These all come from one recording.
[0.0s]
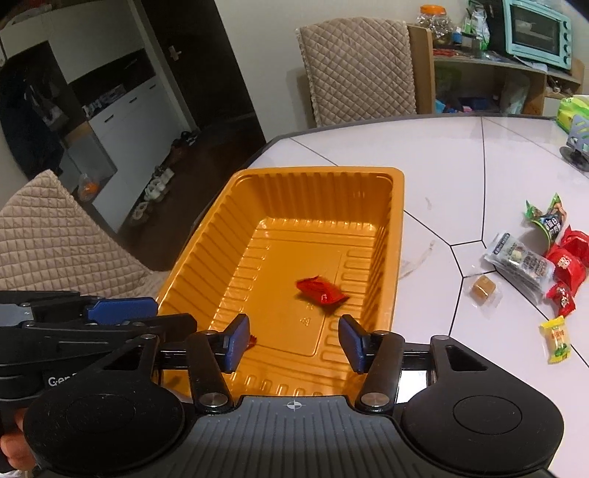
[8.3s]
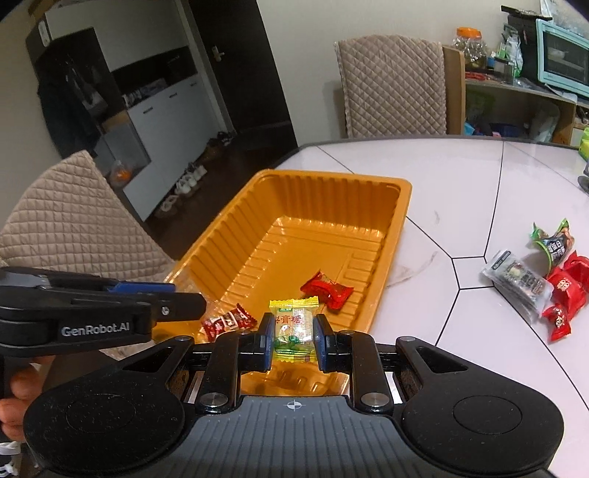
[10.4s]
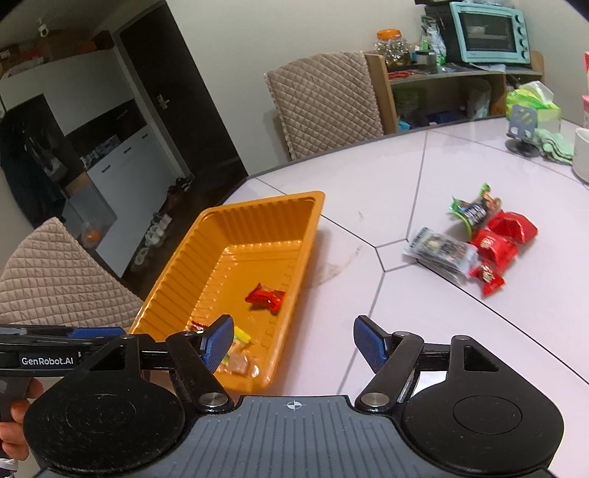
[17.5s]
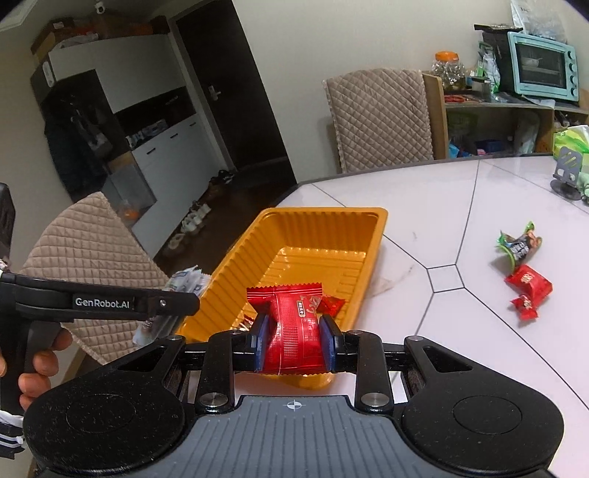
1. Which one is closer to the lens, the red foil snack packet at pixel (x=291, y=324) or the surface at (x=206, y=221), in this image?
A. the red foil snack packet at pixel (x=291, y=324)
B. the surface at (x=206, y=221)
A.
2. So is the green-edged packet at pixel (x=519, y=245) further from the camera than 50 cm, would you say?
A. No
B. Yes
A.
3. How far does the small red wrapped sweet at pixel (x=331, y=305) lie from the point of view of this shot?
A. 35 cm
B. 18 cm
A.
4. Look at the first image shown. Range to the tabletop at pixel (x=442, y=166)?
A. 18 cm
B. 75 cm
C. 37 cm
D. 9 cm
C.
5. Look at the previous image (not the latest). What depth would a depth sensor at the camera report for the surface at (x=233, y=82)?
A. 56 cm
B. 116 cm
B.
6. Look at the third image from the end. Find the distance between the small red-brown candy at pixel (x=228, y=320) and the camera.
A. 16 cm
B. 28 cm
B.
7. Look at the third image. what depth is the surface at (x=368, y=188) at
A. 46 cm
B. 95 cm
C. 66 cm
A.
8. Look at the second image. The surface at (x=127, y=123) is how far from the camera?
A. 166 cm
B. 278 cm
A.
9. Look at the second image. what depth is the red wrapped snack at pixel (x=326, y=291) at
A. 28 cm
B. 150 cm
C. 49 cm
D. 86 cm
A.
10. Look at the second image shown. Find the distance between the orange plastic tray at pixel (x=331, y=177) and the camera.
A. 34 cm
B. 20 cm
A.
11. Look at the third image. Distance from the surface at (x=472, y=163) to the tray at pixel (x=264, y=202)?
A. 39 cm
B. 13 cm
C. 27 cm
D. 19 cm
A.
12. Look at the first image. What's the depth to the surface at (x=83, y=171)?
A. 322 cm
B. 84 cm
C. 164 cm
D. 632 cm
C.
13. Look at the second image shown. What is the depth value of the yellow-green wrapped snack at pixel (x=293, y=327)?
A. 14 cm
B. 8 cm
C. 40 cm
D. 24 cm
A.
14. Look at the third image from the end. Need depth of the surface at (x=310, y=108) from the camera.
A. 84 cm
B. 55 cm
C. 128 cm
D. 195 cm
C.
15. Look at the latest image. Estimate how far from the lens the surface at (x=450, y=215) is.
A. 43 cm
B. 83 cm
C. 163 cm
A.
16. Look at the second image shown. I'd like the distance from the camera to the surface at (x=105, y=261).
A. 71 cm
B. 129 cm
A.
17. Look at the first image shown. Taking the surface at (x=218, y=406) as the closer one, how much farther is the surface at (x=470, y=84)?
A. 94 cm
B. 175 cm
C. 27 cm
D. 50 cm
A.
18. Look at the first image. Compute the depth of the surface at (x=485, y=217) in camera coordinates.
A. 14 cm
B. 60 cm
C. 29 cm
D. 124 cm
C.
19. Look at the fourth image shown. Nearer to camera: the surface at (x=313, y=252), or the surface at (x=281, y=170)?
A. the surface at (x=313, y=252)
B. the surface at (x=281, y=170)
A.
